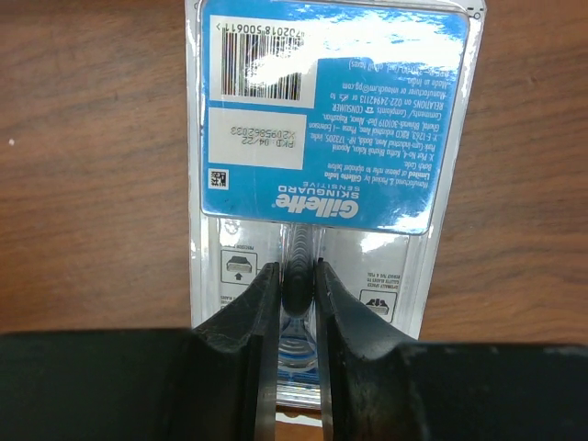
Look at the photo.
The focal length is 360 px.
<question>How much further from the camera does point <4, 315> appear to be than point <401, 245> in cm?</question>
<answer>3.4 centimetres</answer>
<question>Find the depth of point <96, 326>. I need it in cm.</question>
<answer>17.9 centimetres</answer>
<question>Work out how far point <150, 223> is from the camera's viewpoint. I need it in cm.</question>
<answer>16.0 centimetres</answer>
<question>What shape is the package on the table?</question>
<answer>Rectangular</answer>
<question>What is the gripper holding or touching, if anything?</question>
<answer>It seems to be at the razor package's handle</answer>
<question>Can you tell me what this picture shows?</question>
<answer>A Gillette Skinguard Sensitive razor in clear plastic and blue packaging lies on a brown wooden surface, with dark gripper fingers reaching over it.</answer>
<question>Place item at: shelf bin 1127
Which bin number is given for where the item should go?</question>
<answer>Bin 1127</answer>
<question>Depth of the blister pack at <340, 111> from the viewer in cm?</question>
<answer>11.3 centimetres</answer>
